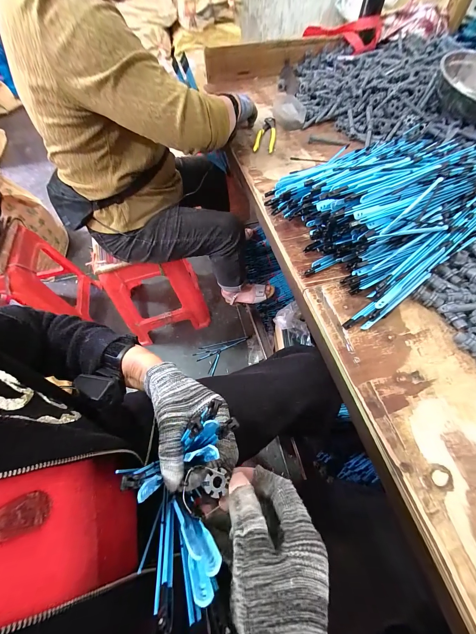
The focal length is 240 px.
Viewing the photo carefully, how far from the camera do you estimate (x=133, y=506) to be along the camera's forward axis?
259mm

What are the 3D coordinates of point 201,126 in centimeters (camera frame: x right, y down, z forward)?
(-6.7, -34.9, 44.3)

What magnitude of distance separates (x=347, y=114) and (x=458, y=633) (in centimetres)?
98.5

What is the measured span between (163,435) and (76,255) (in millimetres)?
1734

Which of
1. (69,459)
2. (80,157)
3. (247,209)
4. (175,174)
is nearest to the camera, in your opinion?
(69,459)

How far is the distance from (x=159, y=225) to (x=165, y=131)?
255 millimetres

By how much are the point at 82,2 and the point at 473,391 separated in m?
0.768

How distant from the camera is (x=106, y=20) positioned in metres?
0.360

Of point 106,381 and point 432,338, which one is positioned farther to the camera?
point 432,338

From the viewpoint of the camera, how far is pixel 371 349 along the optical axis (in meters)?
0.340

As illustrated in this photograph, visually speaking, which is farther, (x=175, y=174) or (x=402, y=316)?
(x=175, y=174)

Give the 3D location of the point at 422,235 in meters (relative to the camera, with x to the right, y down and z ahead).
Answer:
(0.283, -0.125, 0.371)

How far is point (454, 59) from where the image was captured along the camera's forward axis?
22.82 inches

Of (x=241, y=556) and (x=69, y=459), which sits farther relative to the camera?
(x=69, y=459)

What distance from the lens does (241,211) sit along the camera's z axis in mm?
1364

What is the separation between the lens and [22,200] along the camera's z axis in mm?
1236

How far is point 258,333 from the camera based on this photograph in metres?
1.061

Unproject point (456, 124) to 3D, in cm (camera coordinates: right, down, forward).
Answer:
(51.8, -45.6, 57.1)

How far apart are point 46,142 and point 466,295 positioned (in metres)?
0.849

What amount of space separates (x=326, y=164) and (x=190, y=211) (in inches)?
15.90

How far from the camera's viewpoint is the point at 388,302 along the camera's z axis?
351 millimetres

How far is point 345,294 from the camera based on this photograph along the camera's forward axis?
1.267 ft

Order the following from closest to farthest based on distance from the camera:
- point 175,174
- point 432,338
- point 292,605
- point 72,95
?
1. point 292,605
2. point 432,338
3. point 72,95
4. point 175,174
